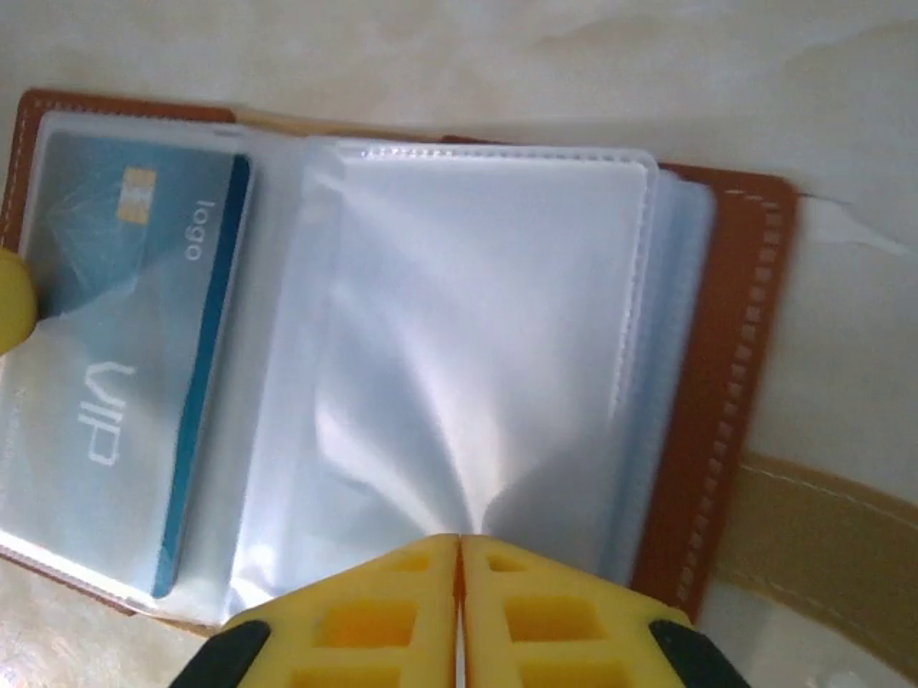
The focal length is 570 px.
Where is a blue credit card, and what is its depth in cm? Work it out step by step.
Pixel: (132, 232)
Edge pixels: (69, 560), (149, 142)
Apparent size = √((149 - 69)² + (560 - 142)²) = 426 px
Actual size ≈ 8.7 cm
Distance from the camera = focal length × actual size / apparent size = 570 × 8.7 / 426 = 11.6 cm
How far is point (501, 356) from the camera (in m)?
0.091
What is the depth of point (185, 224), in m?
0.107
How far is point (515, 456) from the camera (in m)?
0.091
